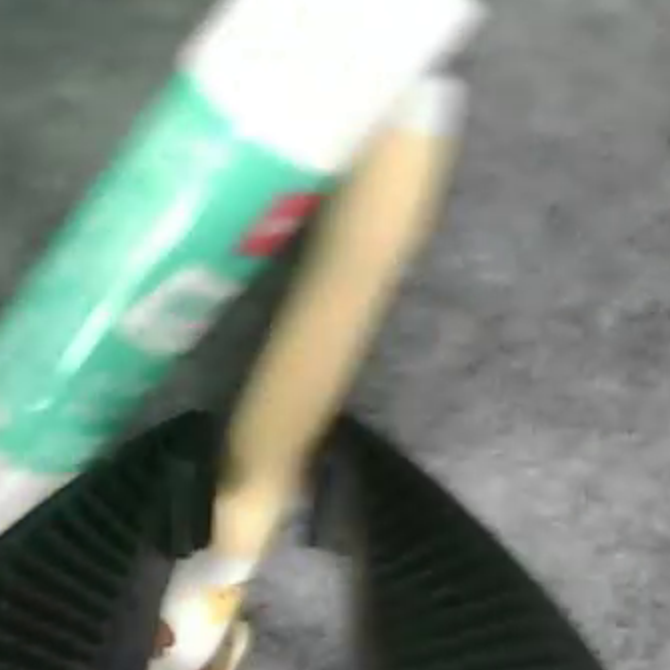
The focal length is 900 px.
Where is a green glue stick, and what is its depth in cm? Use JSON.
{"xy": [341, 11], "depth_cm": 9.1}
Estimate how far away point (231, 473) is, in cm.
12.3
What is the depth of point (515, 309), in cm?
11.9
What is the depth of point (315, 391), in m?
0.116
